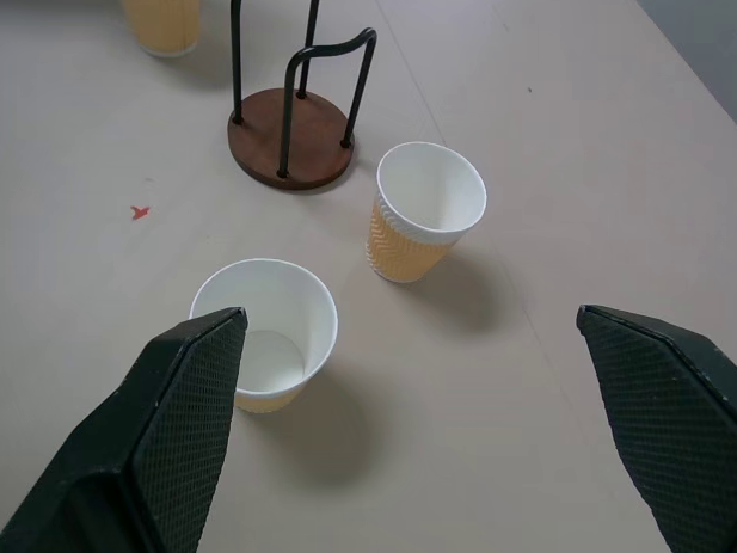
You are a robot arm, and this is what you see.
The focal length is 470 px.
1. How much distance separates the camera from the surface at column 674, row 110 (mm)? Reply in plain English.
The distance from the camera to the surface at column 674, row 110 is 540 mm.
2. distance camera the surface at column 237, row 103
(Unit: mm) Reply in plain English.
The depth of the surface at column 237, row 103 is 371 mm.
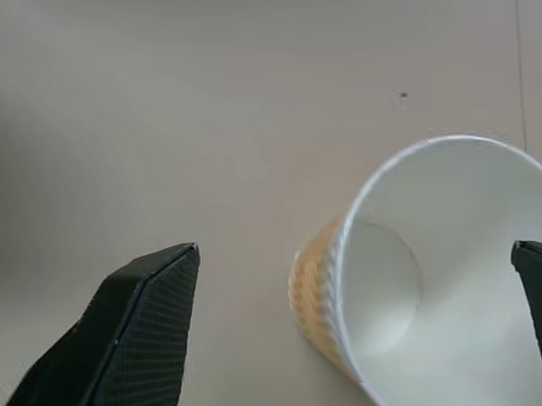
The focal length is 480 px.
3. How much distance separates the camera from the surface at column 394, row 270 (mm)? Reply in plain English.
The distance from the camera to the surface at column 394, row 270 is 200 mm.
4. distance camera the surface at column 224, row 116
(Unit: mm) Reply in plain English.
The depth of the surface at column 224, row 116 is 195 mm.
